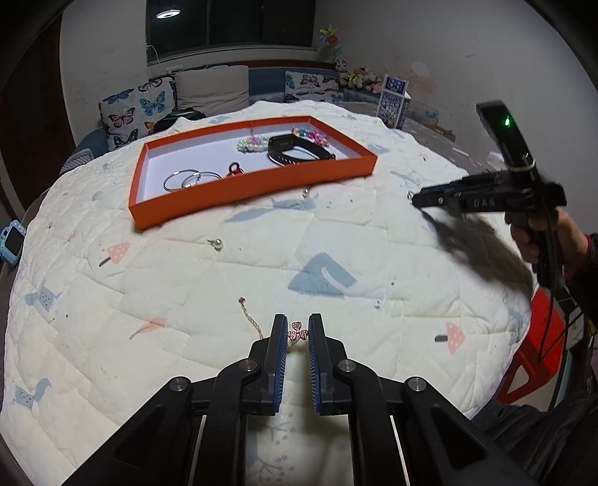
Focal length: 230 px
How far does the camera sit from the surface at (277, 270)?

17.6 cm

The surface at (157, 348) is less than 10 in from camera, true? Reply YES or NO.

YES

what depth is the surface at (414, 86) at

144.5 cm

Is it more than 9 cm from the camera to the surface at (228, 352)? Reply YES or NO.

YES

